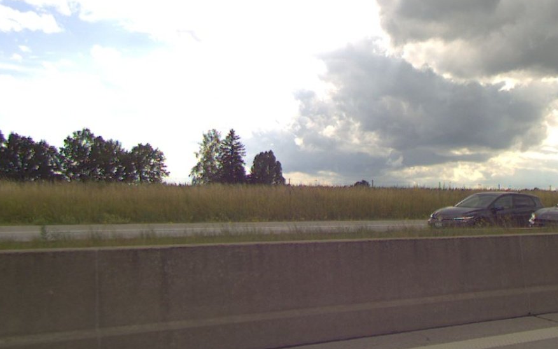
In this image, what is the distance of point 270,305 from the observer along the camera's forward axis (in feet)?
18.8

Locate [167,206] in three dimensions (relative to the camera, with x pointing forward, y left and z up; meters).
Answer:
(28.01, 4.91, -1.39)

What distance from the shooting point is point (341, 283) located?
6186 mm

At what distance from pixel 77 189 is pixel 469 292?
936 inches

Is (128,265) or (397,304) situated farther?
(397,304)

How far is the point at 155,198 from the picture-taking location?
28.4m

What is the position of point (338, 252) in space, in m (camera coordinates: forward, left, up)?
(6.18, -0.59, -0.74)

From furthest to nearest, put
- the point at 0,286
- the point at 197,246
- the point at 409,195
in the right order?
the point at 409,195 > the point at 197,246 > the point at 0,286

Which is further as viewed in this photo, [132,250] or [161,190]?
[161,190]

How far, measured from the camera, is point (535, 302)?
7.39 metres

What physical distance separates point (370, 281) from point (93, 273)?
275 cm

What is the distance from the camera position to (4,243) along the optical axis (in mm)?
5511

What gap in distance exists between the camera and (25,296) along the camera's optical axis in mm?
4796

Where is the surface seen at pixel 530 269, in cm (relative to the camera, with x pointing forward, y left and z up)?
(748, -307, -111)

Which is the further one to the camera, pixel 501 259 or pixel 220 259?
pixel 501 259

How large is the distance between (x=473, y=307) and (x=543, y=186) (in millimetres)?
38356

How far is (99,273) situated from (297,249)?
184 cm

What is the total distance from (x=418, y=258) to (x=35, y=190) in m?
23.5

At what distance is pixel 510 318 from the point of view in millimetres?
6754

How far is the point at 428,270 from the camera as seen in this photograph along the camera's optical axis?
6.65 meters

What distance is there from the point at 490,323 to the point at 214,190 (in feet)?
86.7

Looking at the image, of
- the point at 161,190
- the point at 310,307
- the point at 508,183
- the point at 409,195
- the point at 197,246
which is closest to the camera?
the point at 197,246

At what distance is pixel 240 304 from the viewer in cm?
556
